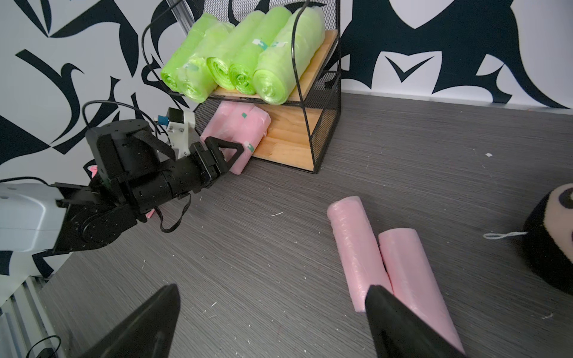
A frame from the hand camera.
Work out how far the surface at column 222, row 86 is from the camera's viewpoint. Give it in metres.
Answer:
0.325 metres
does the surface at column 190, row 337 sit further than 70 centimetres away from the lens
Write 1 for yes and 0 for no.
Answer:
0
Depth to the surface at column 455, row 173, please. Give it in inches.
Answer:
12.7 inches
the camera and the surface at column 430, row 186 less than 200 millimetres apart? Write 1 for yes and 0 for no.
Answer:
0
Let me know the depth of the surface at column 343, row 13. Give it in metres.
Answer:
0.405 metres
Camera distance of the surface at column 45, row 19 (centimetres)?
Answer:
39.7 centimetres
